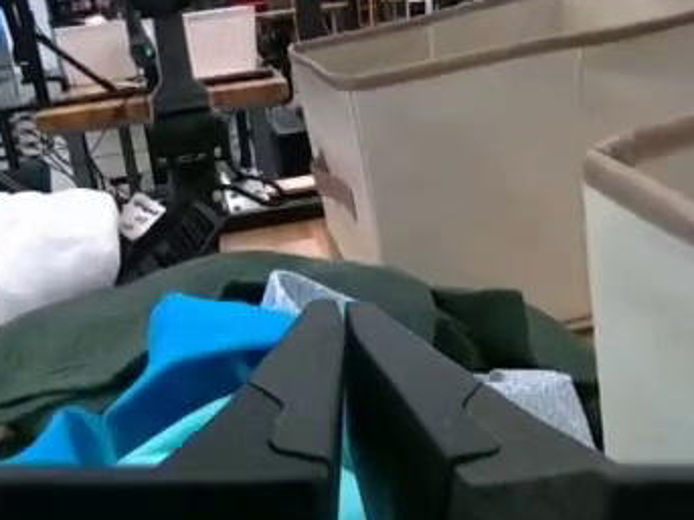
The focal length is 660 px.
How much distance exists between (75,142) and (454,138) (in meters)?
2.165

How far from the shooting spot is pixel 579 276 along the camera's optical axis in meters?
0.476

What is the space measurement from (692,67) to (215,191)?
50.2 centimetres

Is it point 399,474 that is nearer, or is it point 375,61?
point 399,474

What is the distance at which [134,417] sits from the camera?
22.3 cm

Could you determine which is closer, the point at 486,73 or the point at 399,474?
the point at 399,474

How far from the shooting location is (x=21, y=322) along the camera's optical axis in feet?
1.172

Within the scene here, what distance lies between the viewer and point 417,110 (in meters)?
0.411

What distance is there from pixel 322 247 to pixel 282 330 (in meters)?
0.501

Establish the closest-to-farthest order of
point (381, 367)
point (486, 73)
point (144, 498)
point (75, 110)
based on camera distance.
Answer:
1. point (144, 498)
2. point (381, 367)
3. point (486, 73)
4. point (75, 110)

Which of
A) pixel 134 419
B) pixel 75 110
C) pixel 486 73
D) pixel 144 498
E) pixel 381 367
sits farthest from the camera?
pixel 75 110

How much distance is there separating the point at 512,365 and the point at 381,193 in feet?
0.461

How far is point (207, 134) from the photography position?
2.316 feet

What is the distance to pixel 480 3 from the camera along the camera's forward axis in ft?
2.180

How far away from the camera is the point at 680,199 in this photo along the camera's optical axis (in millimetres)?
163

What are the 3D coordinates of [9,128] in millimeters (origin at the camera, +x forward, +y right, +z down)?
(2150, -1176, -456)

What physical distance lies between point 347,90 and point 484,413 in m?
0.356

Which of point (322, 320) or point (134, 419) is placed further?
point (134, 419)

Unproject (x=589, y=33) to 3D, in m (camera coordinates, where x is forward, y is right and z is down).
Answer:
(0.402, 0.145, -0.137)

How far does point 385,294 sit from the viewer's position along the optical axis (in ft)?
1.109

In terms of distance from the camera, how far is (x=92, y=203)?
496 mm

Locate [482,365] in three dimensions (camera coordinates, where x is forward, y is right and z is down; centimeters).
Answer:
(35.8, 7.0, 5.5)
